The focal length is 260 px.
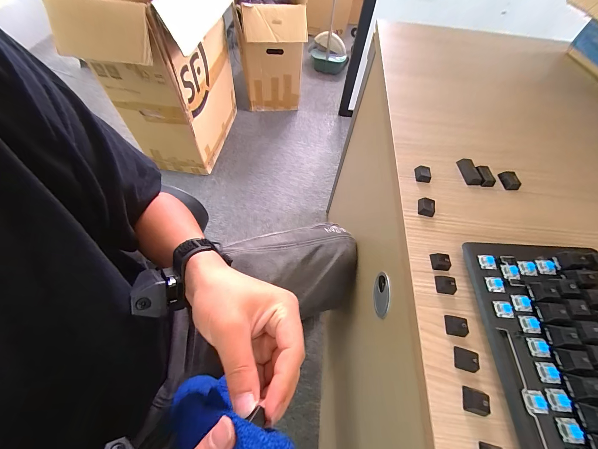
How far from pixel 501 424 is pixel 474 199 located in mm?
236

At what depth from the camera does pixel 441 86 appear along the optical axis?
0.457m

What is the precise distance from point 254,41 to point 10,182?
1223 millimetres

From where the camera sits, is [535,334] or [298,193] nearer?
[535,334]

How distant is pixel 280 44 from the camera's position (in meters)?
1.189

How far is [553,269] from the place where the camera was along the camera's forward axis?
25.7cm

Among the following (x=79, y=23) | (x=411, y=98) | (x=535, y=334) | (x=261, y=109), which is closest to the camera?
(x=535, y=334)

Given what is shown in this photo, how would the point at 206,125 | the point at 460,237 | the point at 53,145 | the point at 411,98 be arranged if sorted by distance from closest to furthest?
the point at 53,145, the point at 460,237, the point at 411,98, the point at 206,125

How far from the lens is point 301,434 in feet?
2.605

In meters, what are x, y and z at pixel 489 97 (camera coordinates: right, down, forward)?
(0.345, -0.229, 0.464)

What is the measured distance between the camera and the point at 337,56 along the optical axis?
1.672 meters

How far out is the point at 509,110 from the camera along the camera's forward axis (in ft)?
1.469

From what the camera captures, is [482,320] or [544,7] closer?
[482,320]

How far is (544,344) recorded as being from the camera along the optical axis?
0.221 metres

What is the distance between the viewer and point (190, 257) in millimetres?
255

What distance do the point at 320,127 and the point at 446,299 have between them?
139.4cm

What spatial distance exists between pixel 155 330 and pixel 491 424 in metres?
0.378

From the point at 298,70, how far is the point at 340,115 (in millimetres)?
362

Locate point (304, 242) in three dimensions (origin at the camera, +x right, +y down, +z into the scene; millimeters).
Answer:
(12, 35, 516)

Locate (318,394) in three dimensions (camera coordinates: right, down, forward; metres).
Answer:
(0.065, 0.566, 0.855)

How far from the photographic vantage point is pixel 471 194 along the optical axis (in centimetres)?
33.3

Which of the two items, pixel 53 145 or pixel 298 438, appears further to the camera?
pixel 298 438

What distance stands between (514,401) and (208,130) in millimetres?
1238
